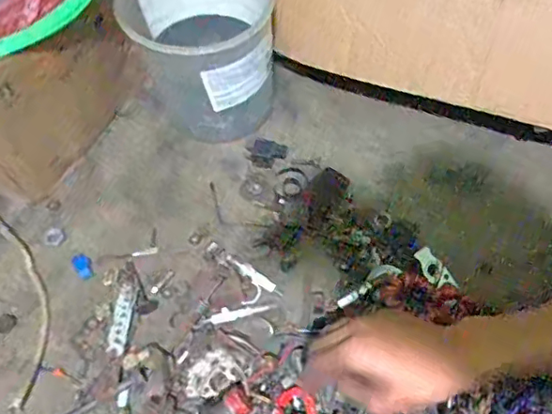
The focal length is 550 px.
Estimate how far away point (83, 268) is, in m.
0.603
